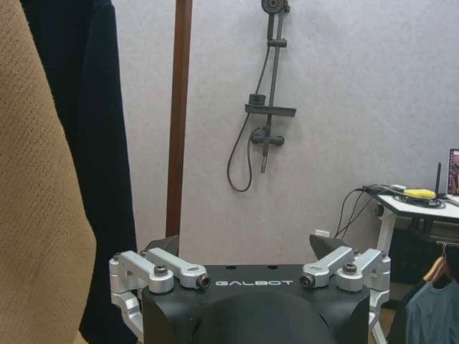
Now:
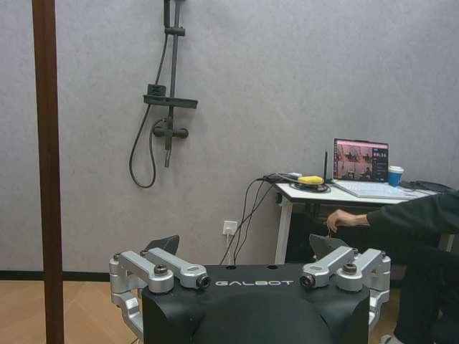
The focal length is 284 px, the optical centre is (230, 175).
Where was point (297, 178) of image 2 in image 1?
[402, 190]
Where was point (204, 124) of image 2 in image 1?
[301, 132]
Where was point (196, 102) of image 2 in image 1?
[294, 110]
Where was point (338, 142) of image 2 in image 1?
[454, 153]
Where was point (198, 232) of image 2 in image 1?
[288, 239]
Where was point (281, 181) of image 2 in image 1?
[383, 193]
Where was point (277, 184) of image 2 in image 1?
[379, 196]
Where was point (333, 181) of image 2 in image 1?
[446, 196]
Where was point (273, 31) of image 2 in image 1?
[379, 35]
